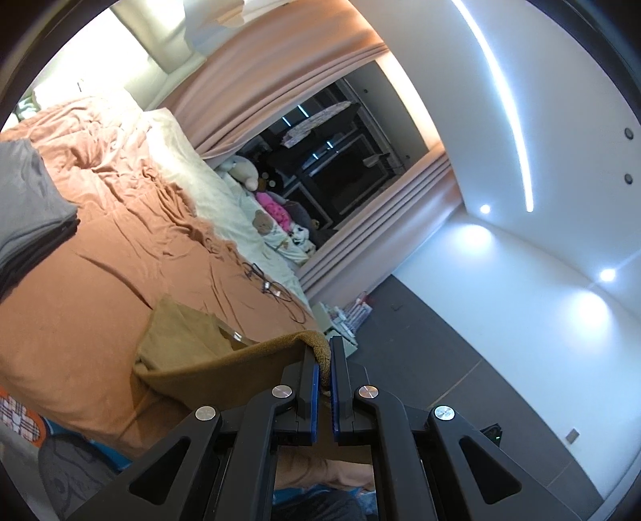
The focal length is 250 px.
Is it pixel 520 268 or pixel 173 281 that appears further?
pixel 520 268

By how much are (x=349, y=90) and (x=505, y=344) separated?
2.831 m

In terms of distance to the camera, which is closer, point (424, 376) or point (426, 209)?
point (424, 376)

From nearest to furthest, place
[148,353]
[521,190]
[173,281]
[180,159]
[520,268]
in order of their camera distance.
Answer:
[148,353], [173,281], [180,159], [521,190], [520,268]

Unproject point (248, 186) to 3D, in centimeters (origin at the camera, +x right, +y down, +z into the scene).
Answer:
(-57.0, -69.7, 173.4)

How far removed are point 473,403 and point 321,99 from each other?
3.243 metres

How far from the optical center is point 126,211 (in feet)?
1.824

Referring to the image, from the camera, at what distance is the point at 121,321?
329 mm

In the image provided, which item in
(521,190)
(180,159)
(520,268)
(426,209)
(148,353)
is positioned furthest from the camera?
(426,209)

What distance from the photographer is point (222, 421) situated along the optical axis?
6.4 centimetres

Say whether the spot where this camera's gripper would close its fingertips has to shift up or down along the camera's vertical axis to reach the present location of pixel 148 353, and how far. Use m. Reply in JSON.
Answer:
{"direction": "down", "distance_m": 0.090}

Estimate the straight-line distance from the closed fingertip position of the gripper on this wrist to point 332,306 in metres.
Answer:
2.221

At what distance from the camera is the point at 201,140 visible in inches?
53.60

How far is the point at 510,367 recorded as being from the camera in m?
1.314

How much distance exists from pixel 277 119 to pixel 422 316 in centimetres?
196.8

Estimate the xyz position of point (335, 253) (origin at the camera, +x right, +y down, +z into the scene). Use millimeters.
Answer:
(107, -210, 2109)

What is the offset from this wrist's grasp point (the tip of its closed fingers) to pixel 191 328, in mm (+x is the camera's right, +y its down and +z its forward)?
(-300, 81, 370)

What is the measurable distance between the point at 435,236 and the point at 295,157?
166.5 centimetres

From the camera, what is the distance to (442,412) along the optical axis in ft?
0.199

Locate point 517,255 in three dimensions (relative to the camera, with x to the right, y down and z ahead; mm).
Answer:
(1812, -206, 1768)

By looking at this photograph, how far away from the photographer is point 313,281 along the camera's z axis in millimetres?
2170

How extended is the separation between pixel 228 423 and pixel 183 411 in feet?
1.160

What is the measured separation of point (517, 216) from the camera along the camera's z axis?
65.36 inches

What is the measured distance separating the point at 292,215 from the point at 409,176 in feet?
3.757

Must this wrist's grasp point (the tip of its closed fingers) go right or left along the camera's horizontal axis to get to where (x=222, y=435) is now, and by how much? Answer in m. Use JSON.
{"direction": "left", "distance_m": 0.030}

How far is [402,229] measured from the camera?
223.0 cm
